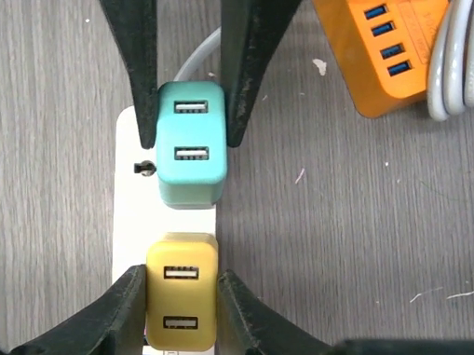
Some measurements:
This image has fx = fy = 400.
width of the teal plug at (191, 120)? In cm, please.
Around 2.5 centimeters across.
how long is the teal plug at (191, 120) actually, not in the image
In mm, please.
46 millimeters.
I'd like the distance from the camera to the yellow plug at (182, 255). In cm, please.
Looks like 14.1 centimeters.
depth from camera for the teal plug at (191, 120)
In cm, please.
It's about 14.6 centimeters away.
